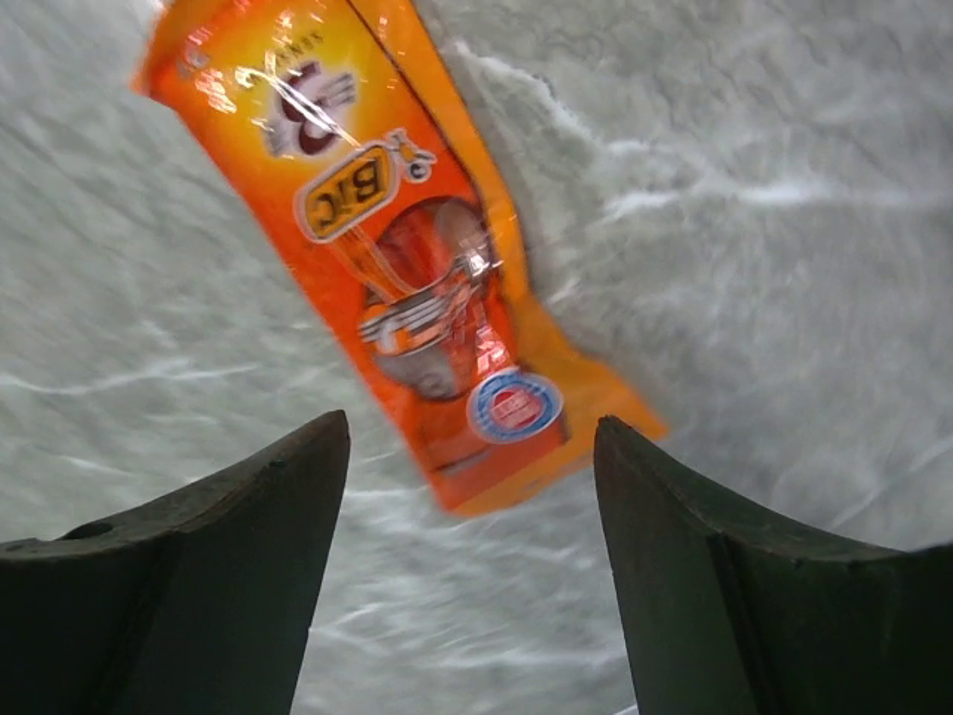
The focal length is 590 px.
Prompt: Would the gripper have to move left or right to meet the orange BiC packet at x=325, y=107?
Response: left

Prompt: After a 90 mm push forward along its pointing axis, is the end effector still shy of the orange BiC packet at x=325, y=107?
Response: no

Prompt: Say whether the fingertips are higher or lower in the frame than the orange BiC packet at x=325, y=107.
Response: lower

